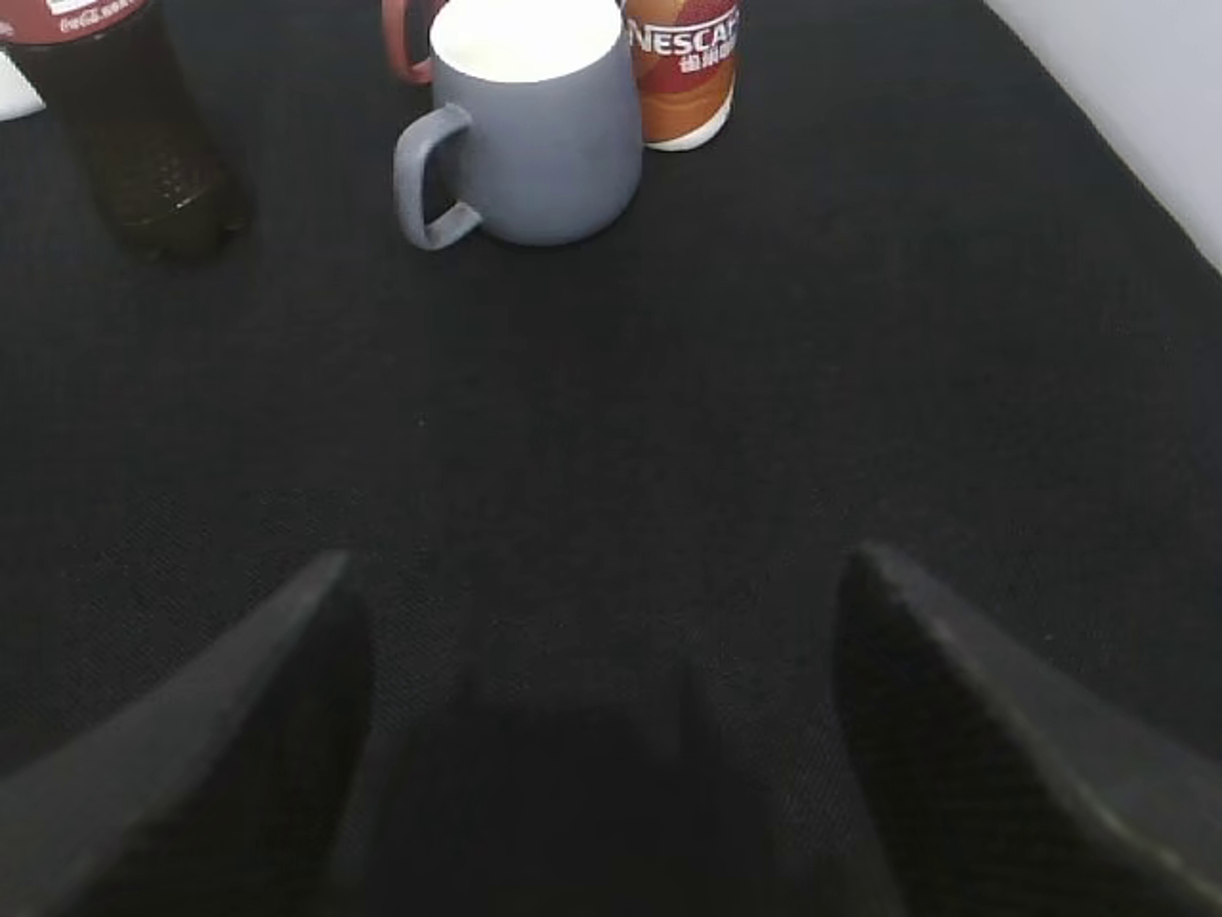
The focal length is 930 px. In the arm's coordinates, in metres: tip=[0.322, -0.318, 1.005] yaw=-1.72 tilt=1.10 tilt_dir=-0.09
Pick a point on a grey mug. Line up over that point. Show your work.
Grey mug: at (526, 125)
Spot straight below the gripper: (657, 856)
Error right in the image ≈ -0.028 m
Error up in the image ≈ 0.199 m
Image right, in the arm's axes = (cos(yaw), sin(yaw)) = (cos(-1.72), sin(-1.72)) = (-0.149, -0.989)
Image up, in the arm's axes = (-sin(yaw), cos(yaw)) = (0.989, -0.149)
Move = error right × image right + error up × image up = -0.028 × (-0.149, -0.989) + 0.199 × (0.989, -0.149) = (0.201, -0.002) m
Target = tip + move = (0.322, -0.318) + (0.201, -0.002) = (0.523, -0.320) m
Distance to move = √(0.201² + (-0.002)²) = 0.201 m
Lined up before moving (within 0.02 m)? 0.201 ≥ 0.02, so no
